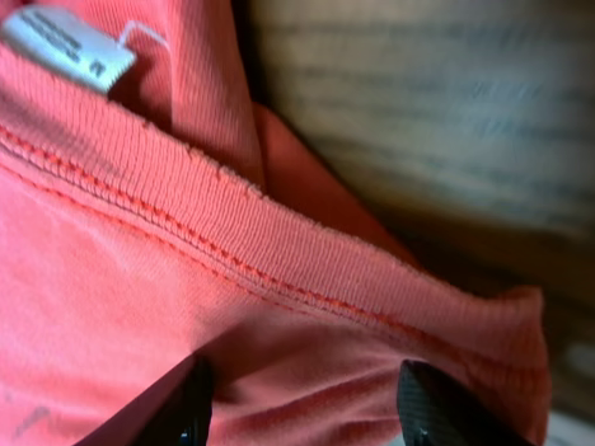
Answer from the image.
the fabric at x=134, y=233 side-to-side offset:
Left by 1.4 inches.
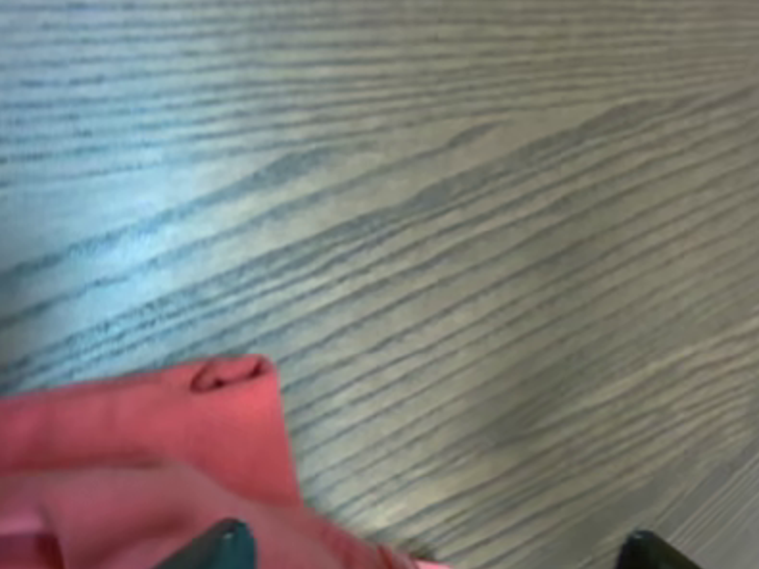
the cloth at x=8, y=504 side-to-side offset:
Left by 3.6 inches.
